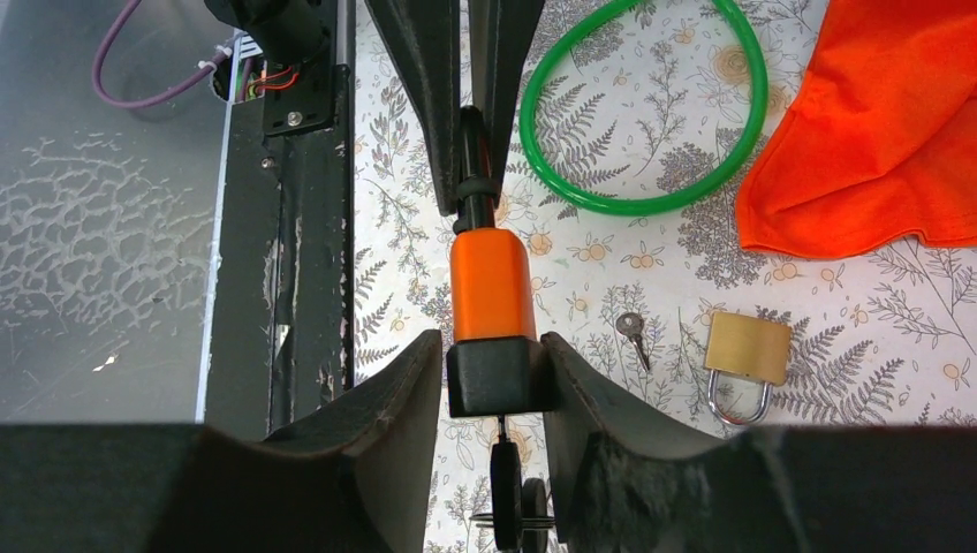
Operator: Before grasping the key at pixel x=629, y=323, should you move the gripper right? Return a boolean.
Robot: true
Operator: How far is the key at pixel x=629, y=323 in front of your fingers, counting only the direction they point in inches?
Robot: 4.8 inches
